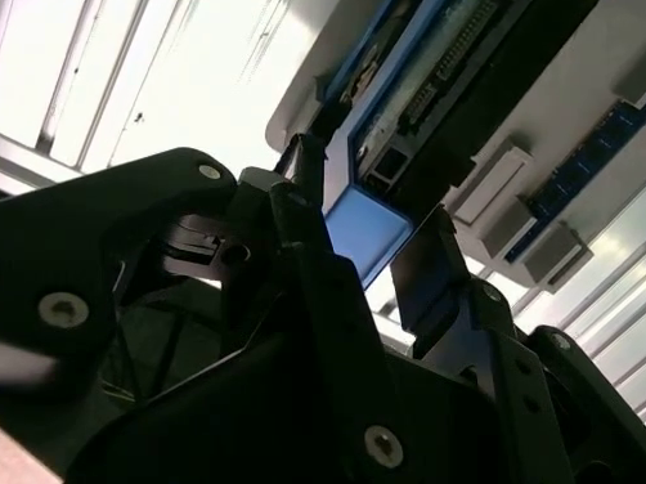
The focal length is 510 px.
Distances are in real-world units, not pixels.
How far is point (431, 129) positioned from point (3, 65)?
0.822 feet

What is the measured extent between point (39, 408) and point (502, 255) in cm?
27.5

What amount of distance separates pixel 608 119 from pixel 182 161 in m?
0.255

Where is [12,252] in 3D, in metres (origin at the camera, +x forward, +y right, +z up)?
(0.068, -0.041, -0.001)

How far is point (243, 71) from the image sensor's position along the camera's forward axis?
272 mm

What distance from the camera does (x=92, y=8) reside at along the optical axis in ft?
0.836

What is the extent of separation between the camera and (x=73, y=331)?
62 millimetres

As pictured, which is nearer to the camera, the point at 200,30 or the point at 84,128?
the point at 200,30

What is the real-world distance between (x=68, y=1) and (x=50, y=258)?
0.238m

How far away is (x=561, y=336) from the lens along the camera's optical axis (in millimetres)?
119

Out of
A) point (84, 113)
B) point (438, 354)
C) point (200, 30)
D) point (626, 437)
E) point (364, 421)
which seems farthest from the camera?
point (84, 113)

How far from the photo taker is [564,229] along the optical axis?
1.019 feet

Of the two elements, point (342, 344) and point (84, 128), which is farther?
point (84, 128)

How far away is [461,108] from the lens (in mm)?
125

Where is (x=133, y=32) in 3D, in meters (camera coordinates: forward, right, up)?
(0.261, -0.098, 0.108)

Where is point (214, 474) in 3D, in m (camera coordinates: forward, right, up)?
(0.061, -0.013, -0.028)

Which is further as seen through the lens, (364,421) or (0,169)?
(0,169)

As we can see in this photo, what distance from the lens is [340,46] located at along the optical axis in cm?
26.2

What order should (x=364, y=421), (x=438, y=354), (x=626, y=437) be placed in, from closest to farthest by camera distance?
1. (x=364, y=421)
2. (x=626, y=437)
3. (x=438, y=354)

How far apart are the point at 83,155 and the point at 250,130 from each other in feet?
0.326

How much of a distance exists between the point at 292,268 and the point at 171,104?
22.2 centimetres

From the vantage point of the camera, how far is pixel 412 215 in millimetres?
140

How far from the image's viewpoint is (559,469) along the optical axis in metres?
0.074
